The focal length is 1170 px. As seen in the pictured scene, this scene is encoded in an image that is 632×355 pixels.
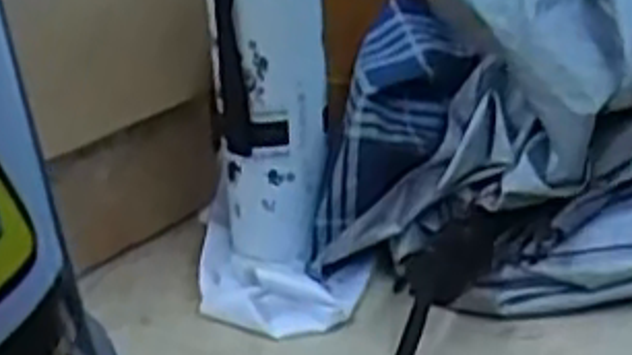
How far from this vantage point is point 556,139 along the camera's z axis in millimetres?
746

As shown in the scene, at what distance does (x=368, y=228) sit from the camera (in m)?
0.754

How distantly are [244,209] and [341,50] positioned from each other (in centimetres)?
13.0

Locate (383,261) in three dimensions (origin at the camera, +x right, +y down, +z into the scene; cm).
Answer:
(4.4, 5.5, 76.9)

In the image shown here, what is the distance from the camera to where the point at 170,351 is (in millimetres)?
702

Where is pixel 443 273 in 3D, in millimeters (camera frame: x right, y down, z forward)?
(78, 59, 715)

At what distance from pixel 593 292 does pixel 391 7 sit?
0.228 metres

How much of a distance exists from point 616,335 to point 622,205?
9.0 centimetres

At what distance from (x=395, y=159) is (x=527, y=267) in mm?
108

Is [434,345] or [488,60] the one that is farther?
[488,60]

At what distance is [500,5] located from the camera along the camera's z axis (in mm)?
744

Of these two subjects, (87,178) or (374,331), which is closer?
(374,331)

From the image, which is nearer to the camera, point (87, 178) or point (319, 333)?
point (319, 333)

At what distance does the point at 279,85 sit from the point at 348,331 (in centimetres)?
16.1

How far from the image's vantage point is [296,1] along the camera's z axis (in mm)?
747

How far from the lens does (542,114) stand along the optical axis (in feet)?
2.418

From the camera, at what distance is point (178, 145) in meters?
0.804

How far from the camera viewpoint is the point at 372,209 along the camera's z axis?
75.0cm

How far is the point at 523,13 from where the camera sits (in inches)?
28.97

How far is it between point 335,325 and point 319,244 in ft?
0.196

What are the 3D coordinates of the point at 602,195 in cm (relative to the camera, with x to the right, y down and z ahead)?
(18.3, 1.2, 74.1)
